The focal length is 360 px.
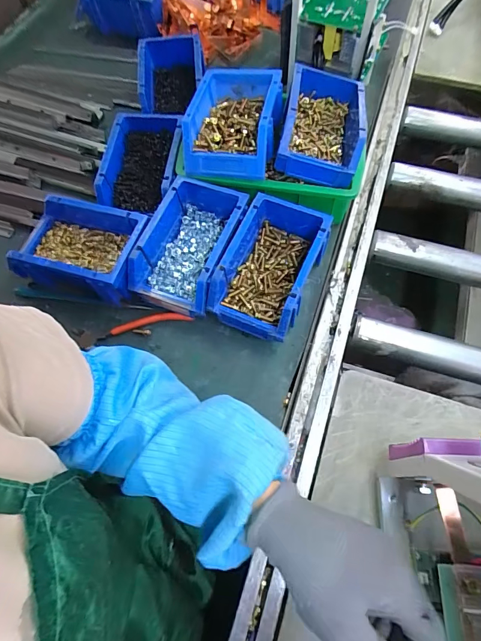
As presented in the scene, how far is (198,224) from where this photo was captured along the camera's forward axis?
0.498 m

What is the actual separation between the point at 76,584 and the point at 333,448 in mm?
280

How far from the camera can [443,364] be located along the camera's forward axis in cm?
46.8

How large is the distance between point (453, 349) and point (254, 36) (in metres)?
0.662

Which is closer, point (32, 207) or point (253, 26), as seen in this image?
point (32, 207)

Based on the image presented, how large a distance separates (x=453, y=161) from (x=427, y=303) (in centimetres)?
54.5

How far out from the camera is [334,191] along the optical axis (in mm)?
441

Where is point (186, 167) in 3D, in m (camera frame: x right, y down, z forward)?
(-0.069, -0.199, 0.465)

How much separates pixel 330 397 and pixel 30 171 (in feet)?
1.792

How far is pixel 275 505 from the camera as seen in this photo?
0.251 meters

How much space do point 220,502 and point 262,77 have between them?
0.492 m

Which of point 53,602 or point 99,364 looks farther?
point 99,364

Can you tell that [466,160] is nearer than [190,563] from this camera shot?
No

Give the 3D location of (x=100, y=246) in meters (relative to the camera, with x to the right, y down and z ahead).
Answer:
(-0.181, -0.098, 0.481)

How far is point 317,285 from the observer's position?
1.561 feet

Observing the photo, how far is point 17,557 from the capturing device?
0.200 meters

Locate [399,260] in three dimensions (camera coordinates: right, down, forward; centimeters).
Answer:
(24.6, -9.3, 54.0)

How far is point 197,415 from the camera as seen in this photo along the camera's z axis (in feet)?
0.948

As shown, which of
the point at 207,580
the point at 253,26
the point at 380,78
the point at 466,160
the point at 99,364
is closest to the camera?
the point at 99,364

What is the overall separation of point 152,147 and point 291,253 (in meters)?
0.261

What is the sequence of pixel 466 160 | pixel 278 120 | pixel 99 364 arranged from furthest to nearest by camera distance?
pixel 466 160 > pixel 278 120 > pixel 99 364

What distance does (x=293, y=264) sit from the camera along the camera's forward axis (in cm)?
46.6

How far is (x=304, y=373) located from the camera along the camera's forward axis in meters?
0.450
